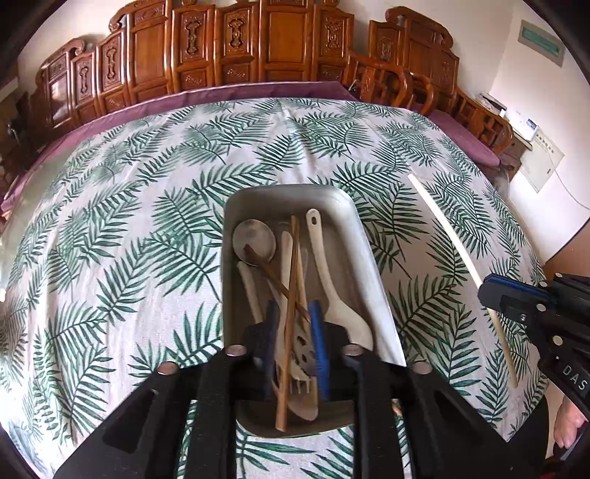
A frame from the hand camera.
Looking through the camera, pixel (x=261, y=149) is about 340 millimeters away.
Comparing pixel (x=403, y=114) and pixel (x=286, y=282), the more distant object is pixel (x=403, y=114).
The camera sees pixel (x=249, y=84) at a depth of 839 millimeters.
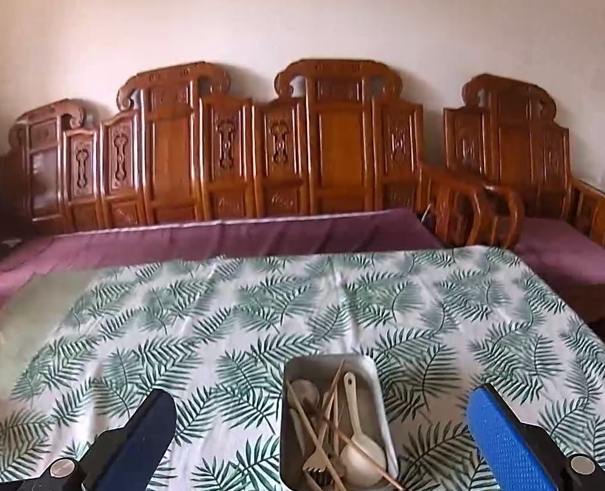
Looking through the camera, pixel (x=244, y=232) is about 1320 millimeters away.
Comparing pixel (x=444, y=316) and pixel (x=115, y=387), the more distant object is pixel (x=444, y=316).
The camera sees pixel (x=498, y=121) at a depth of 1401 millimeters.
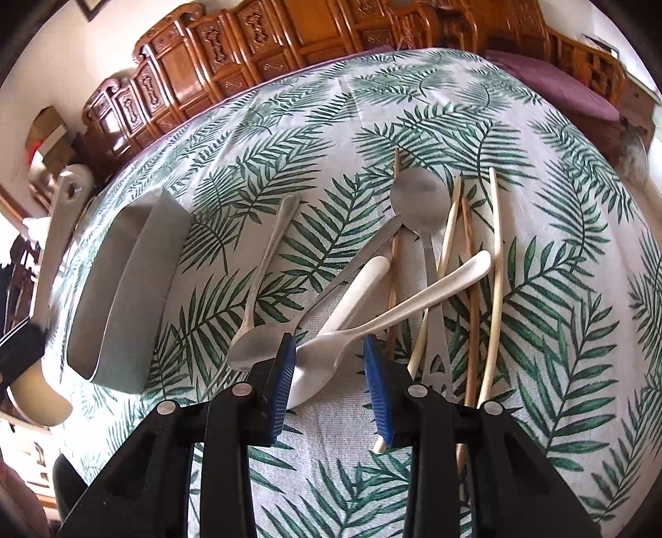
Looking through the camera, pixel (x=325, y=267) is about 168 millimeters away.
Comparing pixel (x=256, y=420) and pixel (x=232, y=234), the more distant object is pixel (x=232, y=234).
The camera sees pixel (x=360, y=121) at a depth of 247 millimeters.
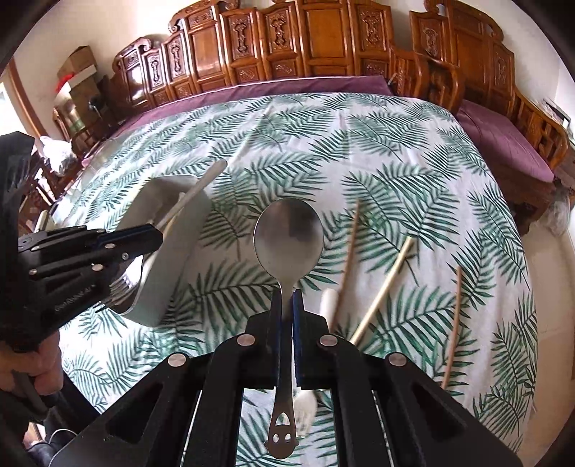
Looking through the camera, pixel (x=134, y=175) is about 435 millimeters away.
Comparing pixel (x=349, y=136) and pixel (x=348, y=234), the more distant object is pixel (x=349, y=136).
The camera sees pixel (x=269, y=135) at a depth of 401 millimeters.
